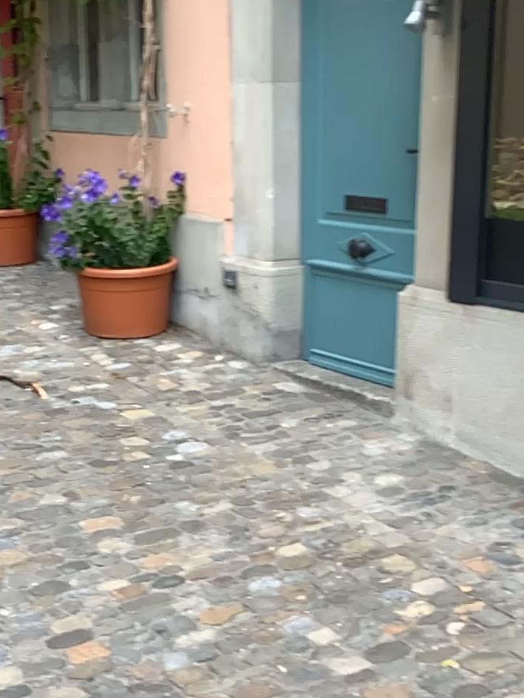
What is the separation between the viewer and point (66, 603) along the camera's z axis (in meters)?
3.26

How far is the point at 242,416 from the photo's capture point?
16.0 ft

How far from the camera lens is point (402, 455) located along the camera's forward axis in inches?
174

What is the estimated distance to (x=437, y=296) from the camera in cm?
455

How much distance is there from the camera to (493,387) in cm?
434

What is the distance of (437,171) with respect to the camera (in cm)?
452

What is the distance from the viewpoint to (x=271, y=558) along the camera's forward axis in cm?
356

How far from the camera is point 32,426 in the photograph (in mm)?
4667

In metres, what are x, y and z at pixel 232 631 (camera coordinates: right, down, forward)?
(-0.08, 0.74, 3.12)

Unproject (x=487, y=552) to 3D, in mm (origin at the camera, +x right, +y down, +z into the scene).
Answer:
(678, 610, 3600)

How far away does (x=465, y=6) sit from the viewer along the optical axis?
4.33m
